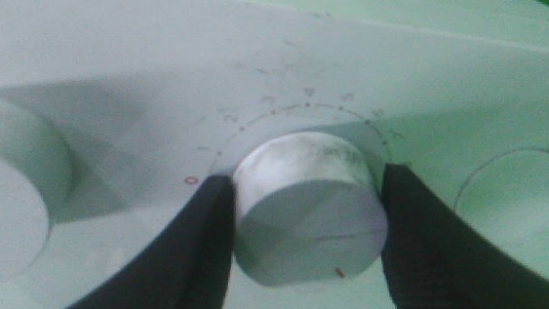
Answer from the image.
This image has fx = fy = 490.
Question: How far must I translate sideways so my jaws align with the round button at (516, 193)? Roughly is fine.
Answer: Right by 6 centimetres.

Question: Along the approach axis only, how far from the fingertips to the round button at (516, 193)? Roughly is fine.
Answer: 1 centimetre.

